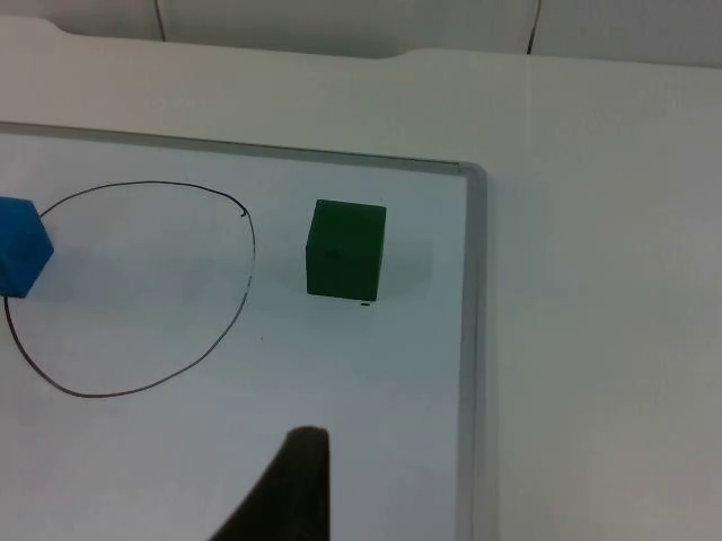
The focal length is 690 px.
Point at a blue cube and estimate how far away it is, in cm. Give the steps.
Position in the image: (26, 247)
Endpoints: (27, 201), (27, 294)
Span in the image = 294 - 201 = 93 px
True span ~ 6.6 cm
Depth = focal length * true span / span in the image = 690 * 6.6 / 93 = 49.0 cm
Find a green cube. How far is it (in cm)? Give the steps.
Position in the image: (344, 247)
Endpoints: (339, 296), (349, 203)
Span in the image = sqrt((349 - 339)**2 + (296 - 203)**2) = 94 px
True span ~ 6.5 cm
Depth = focal length * true span / span in the image = 690 * 6.5 / 94 = 47.7 cm
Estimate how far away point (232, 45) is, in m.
0.77
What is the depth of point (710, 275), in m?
0.50
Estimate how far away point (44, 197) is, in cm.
55.1
